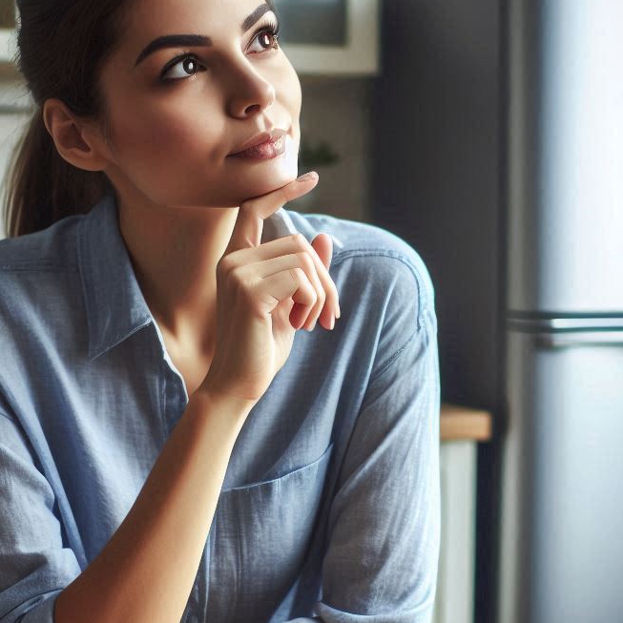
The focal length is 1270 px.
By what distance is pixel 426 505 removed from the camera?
125cm

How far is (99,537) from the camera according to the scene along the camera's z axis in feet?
4.16

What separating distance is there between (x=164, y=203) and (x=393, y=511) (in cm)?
37

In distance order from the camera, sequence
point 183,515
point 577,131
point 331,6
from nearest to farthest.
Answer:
point 183,515 < point 577,131 < point 331,6

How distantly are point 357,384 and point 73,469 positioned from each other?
0.99 ft

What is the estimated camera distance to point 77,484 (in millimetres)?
1264

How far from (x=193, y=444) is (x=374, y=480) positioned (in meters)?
0.22

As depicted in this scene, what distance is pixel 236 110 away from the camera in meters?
1.18

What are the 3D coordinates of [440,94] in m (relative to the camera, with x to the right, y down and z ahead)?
(0.26, -0.45, 2.64)

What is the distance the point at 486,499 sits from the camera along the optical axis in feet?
8.03

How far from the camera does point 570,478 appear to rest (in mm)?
2346

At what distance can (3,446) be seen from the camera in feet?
3.81

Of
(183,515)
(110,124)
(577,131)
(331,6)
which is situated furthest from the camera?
(331,6)

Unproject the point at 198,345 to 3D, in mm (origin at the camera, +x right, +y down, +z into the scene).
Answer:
(-123, 37, 1384)

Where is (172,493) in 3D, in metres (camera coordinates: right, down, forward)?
(-0.12, 0.15, 1.08)

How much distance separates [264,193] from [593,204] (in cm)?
126

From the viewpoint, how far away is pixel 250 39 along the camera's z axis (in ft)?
4.02

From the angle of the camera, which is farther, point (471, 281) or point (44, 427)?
point (471, 281)

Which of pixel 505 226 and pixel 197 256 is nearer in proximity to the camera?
pixel 197 256

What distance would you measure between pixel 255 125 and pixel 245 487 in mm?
361

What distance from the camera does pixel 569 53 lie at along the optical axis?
2.34 metres

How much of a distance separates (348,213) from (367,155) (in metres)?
0.15

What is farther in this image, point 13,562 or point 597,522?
point 597,522
